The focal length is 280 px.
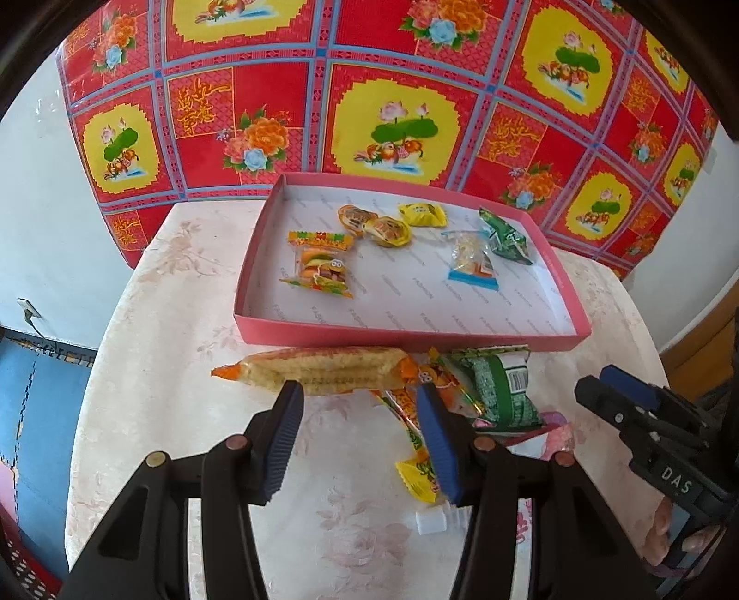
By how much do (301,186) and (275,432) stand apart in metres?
0.241

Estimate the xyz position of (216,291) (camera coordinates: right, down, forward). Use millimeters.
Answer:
(-106, -17, 193)

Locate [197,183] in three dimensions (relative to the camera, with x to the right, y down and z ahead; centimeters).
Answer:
(-16.9, -13.8, 24.1)

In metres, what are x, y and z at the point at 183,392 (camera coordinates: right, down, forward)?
(-0.109, 0.048, 0.147)

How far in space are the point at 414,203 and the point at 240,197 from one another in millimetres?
183

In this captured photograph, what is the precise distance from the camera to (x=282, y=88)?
0.570 feet

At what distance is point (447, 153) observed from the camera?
0.760ft

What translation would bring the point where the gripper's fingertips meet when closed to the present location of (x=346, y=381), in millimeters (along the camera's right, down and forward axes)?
(-5, -2, 5)

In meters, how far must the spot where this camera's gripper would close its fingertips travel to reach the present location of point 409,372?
0.028

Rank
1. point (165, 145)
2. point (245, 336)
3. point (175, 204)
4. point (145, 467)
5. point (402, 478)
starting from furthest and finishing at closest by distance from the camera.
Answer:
point (175, 204), point (165, 145), point (245, 336), point (402, 478), point (145, 467)

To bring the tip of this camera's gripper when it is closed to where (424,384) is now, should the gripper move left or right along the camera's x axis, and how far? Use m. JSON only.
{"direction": "right", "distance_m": 0.028}

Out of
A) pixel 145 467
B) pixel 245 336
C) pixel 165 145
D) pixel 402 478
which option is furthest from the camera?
pixel 165 145

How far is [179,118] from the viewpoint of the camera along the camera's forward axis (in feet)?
0.571

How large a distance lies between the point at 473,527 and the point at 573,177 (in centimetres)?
35.8

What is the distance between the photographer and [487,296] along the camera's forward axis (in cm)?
22.9

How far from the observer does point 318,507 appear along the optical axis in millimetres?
125

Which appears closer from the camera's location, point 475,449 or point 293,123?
point 475,449

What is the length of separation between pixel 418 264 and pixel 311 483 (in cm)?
18.6

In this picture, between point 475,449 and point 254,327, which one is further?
point 254,327

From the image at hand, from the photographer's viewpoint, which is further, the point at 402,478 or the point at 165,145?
the point at 165,145

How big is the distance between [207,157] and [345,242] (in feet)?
0.555

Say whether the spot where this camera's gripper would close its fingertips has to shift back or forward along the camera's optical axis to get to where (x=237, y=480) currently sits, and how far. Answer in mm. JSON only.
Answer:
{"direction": "back", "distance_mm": 69}

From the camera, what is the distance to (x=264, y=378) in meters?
0.127

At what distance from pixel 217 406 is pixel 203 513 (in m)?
0.113

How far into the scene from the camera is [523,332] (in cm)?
21.3

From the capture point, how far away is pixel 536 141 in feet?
0.673

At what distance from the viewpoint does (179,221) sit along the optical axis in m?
0.232
